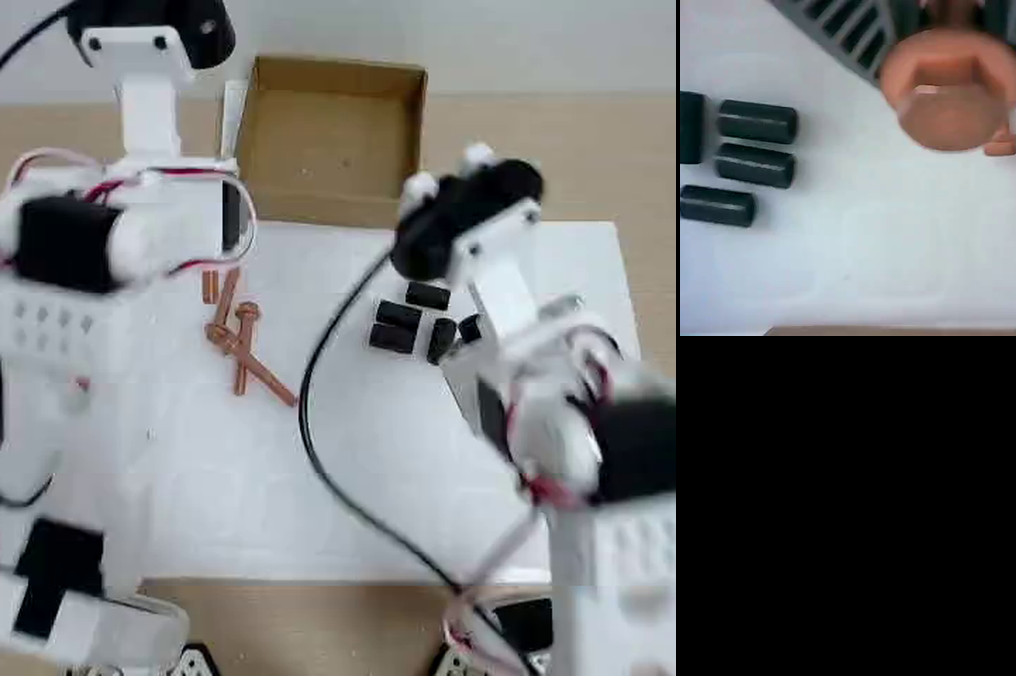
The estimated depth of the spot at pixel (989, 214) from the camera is 0.220 metres.
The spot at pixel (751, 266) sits 0.241 metres from the camera.
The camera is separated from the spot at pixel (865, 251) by 0.229 metres.
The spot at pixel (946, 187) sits 0.224 metres from the camera.
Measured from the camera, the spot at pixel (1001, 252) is 0.220 metres away.
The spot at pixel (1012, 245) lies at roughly 0.219 metres from the camera.
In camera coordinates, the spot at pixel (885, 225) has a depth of 0.226 metres.
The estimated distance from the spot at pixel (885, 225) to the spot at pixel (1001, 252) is 0.084 metres.
